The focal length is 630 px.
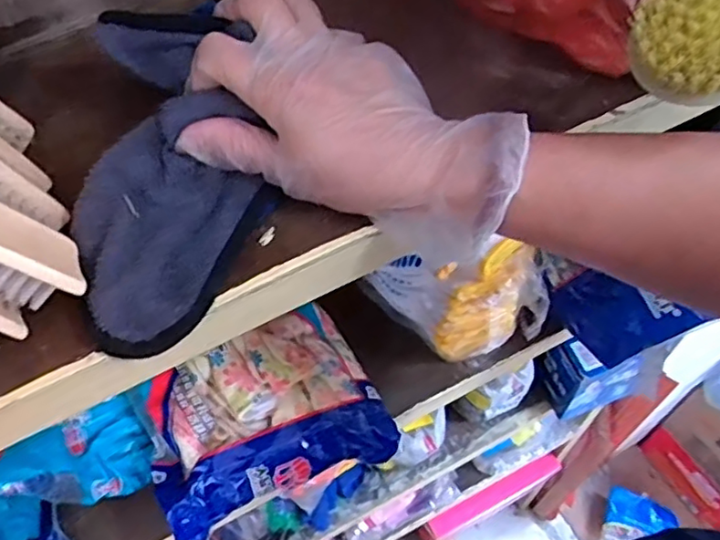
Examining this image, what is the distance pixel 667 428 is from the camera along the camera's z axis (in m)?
1.600

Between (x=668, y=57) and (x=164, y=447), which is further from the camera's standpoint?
(x=164, y=447)

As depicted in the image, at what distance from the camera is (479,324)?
1.718 feet

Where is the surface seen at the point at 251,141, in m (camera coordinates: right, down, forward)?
(-0.052, -0.061, 0.302)

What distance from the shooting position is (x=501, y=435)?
0.869m

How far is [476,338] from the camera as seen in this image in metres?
0.540

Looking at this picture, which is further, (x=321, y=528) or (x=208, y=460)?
(x=321, y=528)

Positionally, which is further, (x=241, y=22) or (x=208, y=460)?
(x=208, y=460)

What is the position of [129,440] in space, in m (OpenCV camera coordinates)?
(-0.200, 0.148, 0.538)

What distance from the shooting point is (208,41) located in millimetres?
301

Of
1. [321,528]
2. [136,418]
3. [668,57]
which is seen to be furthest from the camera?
[321,528]

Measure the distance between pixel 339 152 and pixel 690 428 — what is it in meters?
1.569

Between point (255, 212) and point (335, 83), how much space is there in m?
0.073

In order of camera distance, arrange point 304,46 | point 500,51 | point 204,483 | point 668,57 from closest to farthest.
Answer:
point 668,57 → point 304,46 → point 500,51 → point 204,483

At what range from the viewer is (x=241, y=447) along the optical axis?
1.611ft

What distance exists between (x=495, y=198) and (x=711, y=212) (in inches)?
3.50

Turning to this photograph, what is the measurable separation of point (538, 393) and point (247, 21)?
72.6cm

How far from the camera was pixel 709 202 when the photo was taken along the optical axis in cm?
26.5

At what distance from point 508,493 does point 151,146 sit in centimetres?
119.8

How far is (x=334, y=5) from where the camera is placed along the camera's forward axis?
411 millimetres

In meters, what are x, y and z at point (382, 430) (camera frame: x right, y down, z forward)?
(0.020, 0.139, 0.535)

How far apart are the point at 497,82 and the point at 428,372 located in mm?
310

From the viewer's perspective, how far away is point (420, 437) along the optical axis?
0.723 meters
